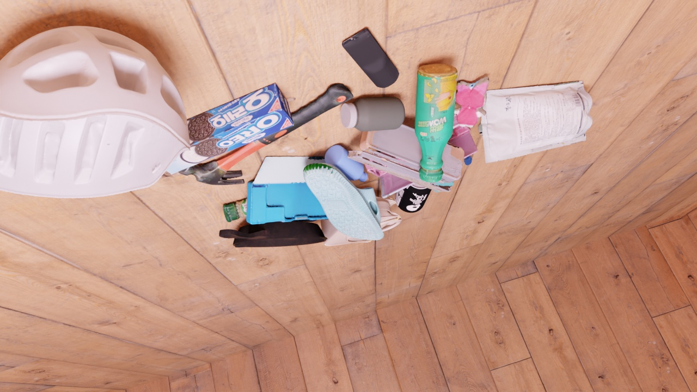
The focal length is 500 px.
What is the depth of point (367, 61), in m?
0.781
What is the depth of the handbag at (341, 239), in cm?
130.8
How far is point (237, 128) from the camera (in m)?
0.777
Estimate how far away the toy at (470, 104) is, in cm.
97.1
